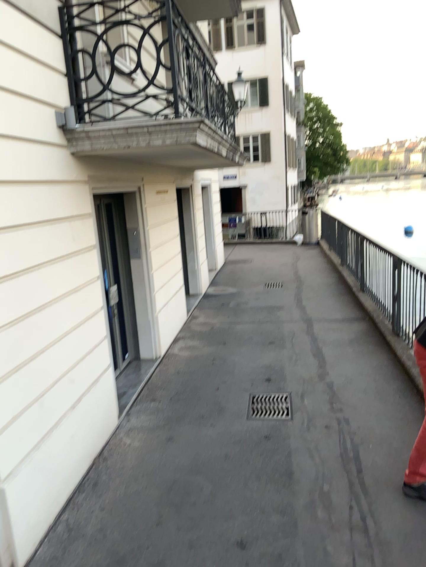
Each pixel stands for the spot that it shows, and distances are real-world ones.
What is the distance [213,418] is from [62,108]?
9.60 ft

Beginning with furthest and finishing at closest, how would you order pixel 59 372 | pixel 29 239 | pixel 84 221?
1. pixel 84 221
2. pixel 59 372
3. pixel 29 239

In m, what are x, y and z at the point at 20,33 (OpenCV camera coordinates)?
(-1.24, -1.59, 3.02)

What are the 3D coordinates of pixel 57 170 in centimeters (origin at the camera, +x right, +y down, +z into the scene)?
(-114, -81, 345)

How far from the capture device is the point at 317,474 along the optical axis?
135 inches

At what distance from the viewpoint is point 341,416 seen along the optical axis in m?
4.24

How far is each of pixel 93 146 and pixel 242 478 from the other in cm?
273

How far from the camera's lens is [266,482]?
11.1 feet

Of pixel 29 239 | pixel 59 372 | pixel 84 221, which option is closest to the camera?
pixel 29 239

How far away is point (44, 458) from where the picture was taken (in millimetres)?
3064

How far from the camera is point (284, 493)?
325cm

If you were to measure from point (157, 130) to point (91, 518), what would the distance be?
2.80 m

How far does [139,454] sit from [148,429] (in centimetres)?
38

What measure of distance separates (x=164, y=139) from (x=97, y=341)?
1.78m

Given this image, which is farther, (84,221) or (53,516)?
(84,221)

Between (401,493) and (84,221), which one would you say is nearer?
(401,493)

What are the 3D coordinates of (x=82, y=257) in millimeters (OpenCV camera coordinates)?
(-1074, -203, 3857)

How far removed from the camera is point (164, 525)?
302 centimetres

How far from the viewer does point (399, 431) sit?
394cm

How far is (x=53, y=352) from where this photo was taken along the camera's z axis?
3.28 metres

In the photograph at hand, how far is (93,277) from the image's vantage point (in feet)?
13.3

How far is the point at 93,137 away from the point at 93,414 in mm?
2212
